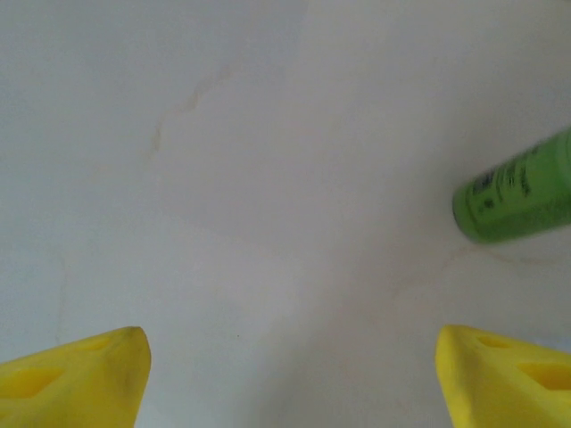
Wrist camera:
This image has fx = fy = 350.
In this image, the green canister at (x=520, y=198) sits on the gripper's right.
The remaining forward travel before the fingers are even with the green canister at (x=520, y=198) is 11.0 centimetres.
